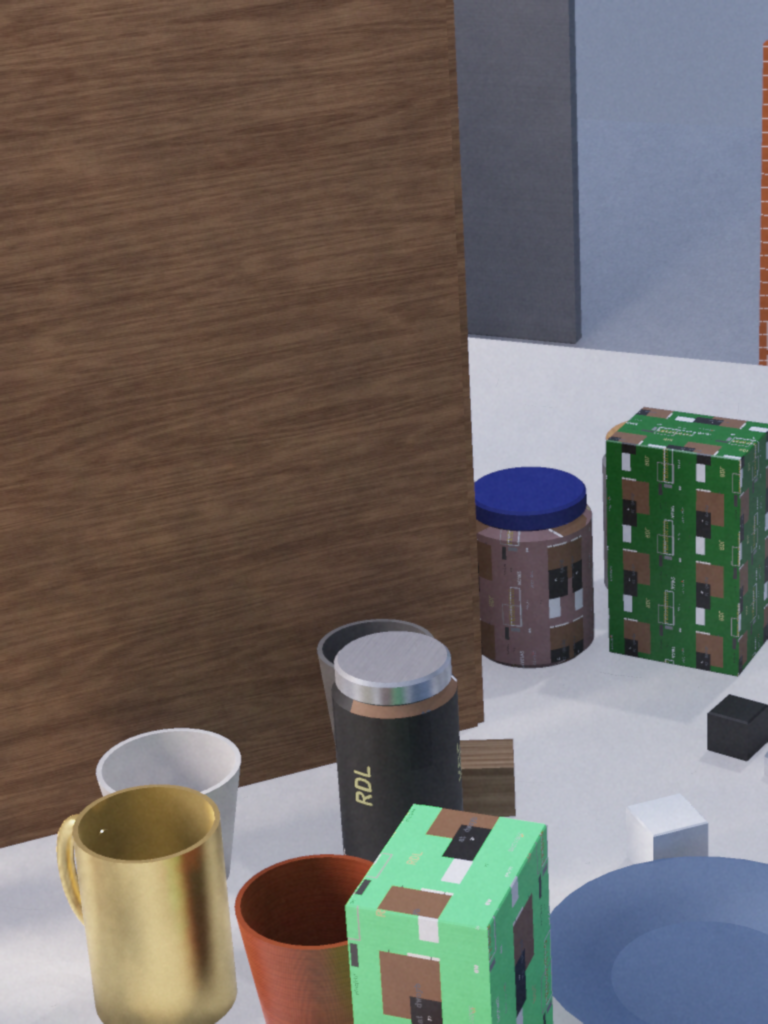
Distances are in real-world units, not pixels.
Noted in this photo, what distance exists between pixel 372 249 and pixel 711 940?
1.460ft

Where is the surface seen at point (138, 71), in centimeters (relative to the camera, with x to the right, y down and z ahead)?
(-13.5, -24.3, 122.3)

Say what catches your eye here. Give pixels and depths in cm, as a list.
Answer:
- cube (737,727): 140.4 cm
- jar (393,735): 124.7 cm

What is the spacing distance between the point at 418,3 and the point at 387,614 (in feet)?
1.261

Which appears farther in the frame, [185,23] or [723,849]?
[723,849]

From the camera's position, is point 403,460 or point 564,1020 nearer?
point 564,1020

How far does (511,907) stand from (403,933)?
5.3 centimetres

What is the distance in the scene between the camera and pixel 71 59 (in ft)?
3.957

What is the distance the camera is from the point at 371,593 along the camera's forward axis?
55.21 inches

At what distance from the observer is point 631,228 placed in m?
5.025

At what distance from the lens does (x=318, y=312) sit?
1.317 meters

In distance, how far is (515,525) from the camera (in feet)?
4.907

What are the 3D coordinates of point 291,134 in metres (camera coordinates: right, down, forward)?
(-0.053, -0.216, 1.270)

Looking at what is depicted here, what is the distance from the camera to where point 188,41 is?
1.227 meters

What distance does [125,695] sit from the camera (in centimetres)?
136.1

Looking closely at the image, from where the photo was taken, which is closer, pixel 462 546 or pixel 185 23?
pixel 185 23

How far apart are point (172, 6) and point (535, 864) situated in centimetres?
51.0

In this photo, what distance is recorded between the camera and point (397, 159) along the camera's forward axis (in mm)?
1301
